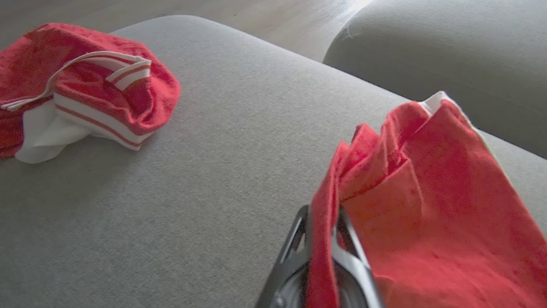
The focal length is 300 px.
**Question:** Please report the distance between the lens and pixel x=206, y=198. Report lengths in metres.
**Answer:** The depth is 0.227m.

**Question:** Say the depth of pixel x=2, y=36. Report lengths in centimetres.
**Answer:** Looks like 138.0cm.

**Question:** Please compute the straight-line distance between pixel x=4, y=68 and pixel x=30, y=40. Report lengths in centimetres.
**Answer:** They're about 4.6cm apart.

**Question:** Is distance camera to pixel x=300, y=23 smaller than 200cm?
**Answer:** Yes.

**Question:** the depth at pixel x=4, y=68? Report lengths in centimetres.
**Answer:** That's 33.7cm.

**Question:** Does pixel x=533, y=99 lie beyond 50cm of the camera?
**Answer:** No.

